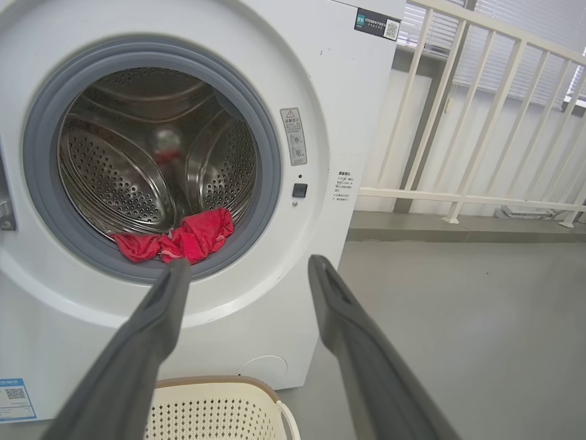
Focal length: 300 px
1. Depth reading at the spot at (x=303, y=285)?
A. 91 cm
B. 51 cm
B
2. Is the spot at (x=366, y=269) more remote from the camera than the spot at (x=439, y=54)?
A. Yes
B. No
B
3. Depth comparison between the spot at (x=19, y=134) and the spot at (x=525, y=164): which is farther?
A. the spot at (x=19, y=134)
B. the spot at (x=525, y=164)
B
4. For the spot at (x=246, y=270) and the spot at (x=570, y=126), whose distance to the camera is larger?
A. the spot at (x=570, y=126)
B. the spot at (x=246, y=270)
A
